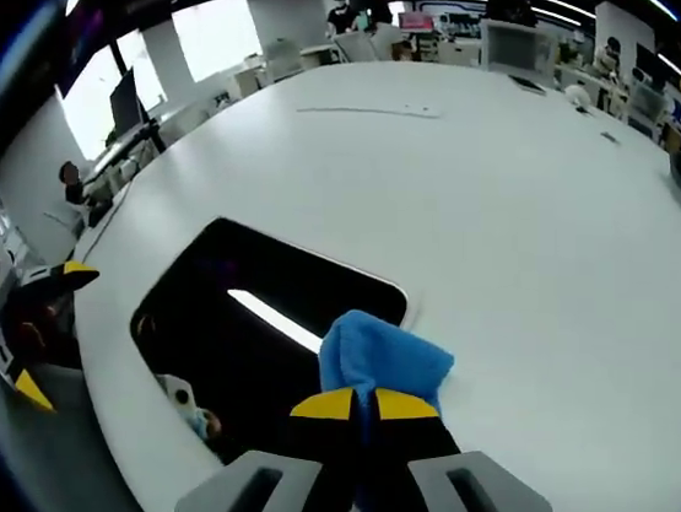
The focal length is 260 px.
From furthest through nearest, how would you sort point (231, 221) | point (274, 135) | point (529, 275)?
point (274, 135) → point (231, 221) → point (529, 275)

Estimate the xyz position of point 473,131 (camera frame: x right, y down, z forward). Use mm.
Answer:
(181, -177, 298)

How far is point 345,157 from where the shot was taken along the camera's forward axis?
296 millimetres

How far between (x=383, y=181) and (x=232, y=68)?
5.392m

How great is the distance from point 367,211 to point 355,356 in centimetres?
13.9

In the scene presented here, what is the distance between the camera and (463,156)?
259 millimetres

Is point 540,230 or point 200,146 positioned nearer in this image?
point 540,230

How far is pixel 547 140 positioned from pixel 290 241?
0.397 meters

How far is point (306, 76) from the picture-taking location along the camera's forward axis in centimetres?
80.5

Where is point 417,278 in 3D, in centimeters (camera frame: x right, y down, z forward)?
(5.3, 1.5, 17.2)

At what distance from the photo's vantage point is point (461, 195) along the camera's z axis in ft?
0.711

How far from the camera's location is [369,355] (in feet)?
0.383

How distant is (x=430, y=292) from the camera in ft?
0.533

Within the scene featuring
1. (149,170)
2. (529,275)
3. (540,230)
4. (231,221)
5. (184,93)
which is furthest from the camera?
(184,93)

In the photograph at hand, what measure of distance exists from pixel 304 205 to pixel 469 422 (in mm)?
224

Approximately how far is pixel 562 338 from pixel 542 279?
48mm

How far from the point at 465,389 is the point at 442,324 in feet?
0.142

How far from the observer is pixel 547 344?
0.119 metres

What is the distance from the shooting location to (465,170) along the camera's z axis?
0.795ft

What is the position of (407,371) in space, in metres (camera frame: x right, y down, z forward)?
(0.030, 0.052, 0.106)

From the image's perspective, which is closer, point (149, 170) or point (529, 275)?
point (529, 275)

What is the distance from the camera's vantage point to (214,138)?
0.514 metres
